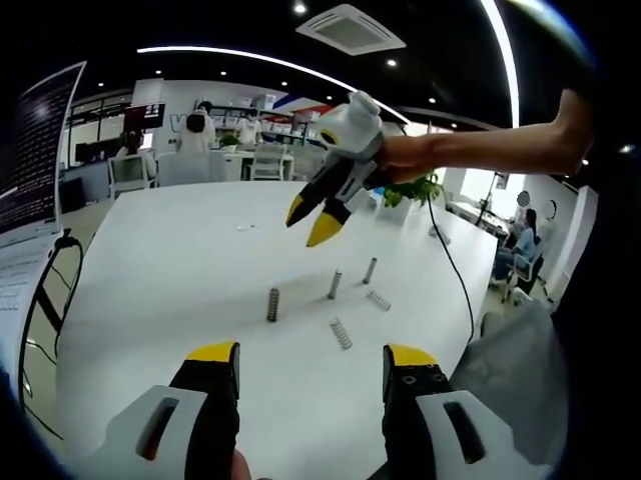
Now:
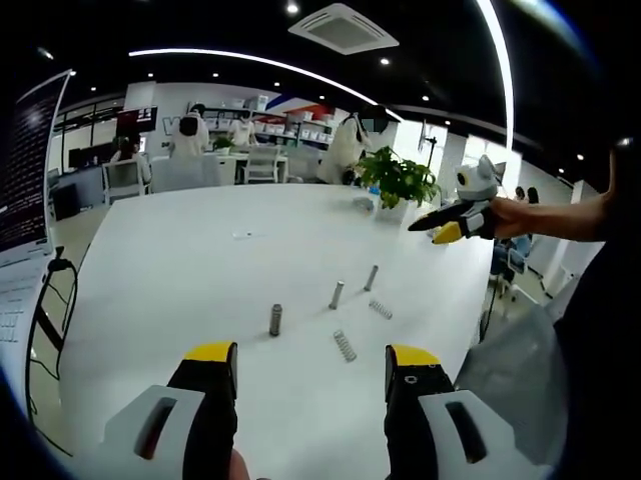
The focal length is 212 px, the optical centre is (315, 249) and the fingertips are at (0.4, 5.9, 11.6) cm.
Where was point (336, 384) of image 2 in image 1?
[333, 374]
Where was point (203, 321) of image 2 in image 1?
[203, 306]
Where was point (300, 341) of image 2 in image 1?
[298, 329]
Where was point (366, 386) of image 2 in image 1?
[362, 377]
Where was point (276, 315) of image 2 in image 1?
[274, 299]
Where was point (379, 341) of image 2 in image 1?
[375, 333]
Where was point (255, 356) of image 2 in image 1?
[253, 341]
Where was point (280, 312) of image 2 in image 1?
[278, 297]
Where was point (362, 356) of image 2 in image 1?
[358, 344]
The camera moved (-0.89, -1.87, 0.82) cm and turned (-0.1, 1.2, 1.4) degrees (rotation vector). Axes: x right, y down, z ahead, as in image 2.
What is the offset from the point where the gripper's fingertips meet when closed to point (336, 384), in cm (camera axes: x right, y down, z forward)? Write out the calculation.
In image 1: (333, 374)
Lens distortion: too large to triangulate
Estimated depth ≈ 23.6 cm
Right of the camera ≈ 2.7 cm
Down from the camera ≈ 17.8 cm
From the fingertips = (right, down, depth) − fingertips = (2.7, 17.8, 23.6) − (0.4, 5.9, 11.6) = (2.3, 11.9, 12.0) cm
Would closing now pinch that exact spot? no
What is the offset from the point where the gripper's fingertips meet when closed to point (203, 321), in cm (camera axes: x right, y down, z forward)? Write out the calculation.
In image 1: (203, 306)
Lens distortion: too large to triangulate
Estimated depth ≈ 28.4 cm
Right of the camera ≈ -17.4 cm
Down from the camera ≈ 11.3 cm
From the fingertips = (right, down, depth) − fingertips = (-17.4, 11.3, 28.4) − (0.4, 5.9, 11.6) = (-17.8, 5.4, 16.8) cm
Would closing now pinch that exact spot? no
